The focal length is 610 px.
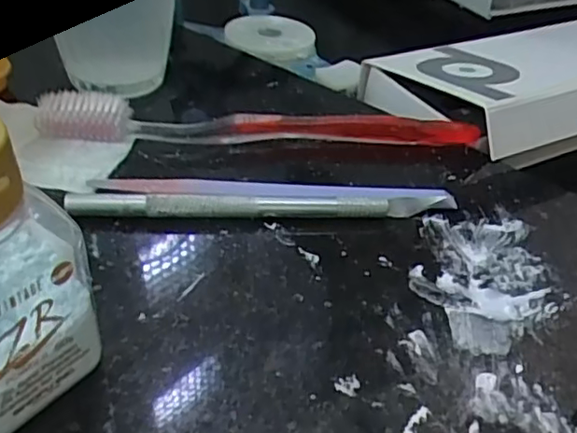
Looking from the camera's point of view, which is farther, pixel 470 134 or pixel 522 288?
pixel 470 134

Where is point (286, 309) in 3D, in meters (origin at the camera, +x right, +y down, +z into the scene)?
(-0.001, 0.029, 0.190)

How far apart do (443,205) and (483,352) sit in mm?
69

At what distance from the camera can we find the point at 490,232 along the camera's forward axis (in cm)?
22.8

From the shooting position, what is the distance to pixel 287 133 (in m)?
0.264

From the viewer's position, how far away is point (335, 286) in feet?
0.654

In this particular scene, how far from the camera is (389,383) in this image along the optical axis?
0.171m

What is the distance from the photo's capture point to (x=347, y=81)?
0.336m

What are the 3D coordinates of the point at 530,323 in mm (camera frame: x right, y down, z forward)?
(77, 34, 194)

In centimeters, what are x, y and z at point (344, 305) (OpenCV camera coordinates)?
(1.8, 2.8, 19.3)

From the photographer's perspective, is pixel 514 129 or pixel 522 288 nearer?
pixel 522 288

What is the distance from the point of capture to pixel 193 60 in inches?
15.64

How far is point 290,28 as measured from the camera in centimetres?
37.8

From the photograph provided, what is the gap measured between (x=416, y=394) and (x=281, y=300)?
0.163ft

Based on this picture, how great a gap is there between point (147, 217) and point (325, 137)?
9.0 centimetres

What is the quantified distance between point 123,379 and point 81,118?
0.405 feet

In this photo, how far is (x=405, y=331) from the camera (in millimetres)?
186

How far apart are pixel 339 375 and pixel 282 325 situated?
0.024m

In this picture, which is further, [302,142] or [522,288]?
[302,142]

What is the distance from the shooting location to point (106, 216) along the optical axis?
0.705ft

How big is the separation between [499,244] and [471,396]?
0.071 m

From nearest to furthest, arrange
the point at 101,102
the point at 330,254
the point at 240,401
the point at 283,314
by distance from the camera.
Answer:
the point at 240,401, the point at 283,314, the point at 330,254, the point at 101,102

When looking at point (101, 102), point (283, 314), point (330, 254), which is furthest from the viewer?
point (101, 102)
